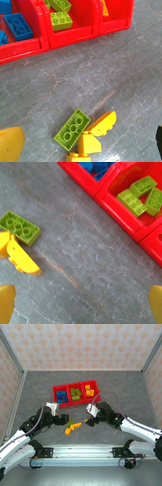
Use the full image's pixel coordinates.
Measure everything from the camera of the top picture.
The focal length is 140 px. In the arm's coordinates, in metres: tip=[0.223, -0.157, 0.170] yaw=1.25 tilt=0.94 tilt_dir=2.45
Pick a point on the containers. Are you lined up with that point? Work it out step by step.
Containers: at (70, 36)
Going straight down, the gripper lands at: (49, 137)
Gap right in the image: about 0.014 m
Gap up in the image: about 0.183 m
Image right, in the arm's axes = (cos(yaw), sin(yaw)) = (cos(1.25), sin(1.25)) = (0.315, 0.949)
Image up, in the arm's axes = (-sin(yaw), cos(yaw)) = (-0.949, 0.315)
Move = gap right * image right + gap up * image up = 0.014 * (0.315, 0.949) + 0.183 * (-0.949, 0.315) = (-0.169, 0.071) m
Target = tip + move = (0.223, -0.157) + (-0.169, 0.071) = (0.054, -0.086) m
Length of the move = sqrt((-0.169)^2 + 0.071^2) = 0.183 m
Lined up (within 0.02 m)? 0.183 >= 0.02, so no
